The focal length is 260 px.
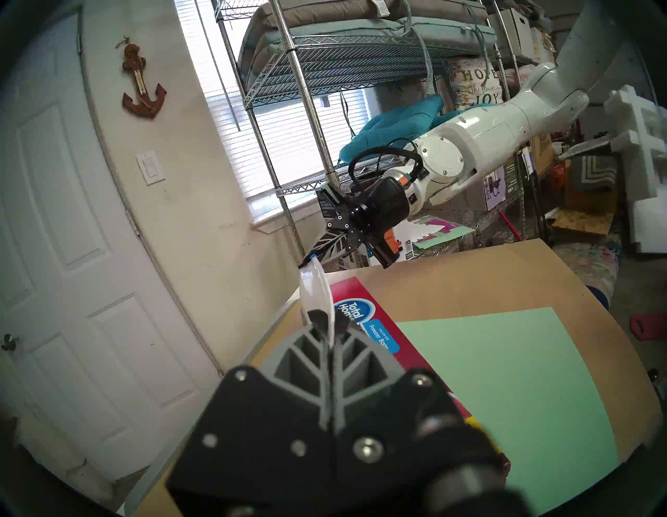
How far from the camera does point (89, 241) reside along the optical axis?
2.560ft

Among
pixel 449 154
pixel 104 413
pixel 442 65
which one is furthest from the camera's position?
pixel 442 65

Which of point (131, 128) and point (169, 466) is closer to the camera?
point (169, 466)

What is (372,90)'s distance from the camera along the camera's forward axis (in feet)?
4.310

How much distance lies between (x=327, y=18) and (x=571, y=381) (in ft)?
3.160

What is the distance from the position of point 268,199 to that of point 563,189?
208.3 centimetres

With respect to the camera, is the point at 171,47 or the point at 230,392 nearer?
the point at 230,392

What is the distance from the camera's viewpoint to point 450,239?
36.08 inches

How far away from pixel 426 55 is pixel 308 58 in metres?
0.404

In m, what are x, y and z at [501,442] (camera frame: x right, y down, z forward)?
(0.129, 0.141, 0.162)

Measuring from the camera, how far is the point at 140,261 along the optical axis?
882 mm

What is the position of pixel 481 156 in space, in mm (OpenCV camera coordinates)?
(238, -160, 380)

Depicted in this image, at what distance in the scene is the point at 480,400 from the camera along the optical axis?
203mm

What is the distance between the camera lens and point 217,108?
38.25 inches

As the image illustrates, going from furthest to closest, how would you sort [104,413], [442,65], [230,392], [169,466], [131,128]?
[442,65] → [104,413] → [131,128] → [169,466] → [230,392]

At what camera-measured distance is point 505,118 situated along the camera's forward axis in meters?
0.376

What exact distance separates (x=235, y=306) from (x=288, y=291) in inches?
9.65

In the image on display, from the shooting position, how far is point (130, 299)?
0.879 metres

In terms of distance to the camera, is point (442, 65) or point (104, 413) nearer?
point (104, 413)

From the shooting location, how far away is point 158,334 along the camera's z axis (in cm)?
94.6

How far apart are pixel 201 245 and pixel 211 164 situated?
0.322m

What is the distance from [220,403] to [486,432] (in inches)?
8.33

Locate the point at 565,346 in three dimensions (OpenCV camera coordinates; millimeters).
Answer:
(233, 90, 214)
